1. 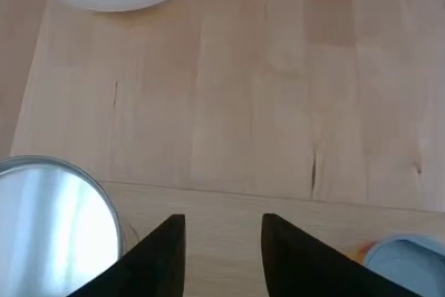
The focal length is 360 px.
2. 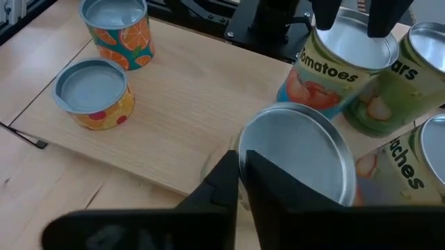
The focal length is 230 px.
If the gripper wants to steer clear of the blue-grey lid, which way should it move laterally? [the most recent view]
Right
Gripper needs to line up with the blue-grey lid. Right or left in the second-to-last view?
Right
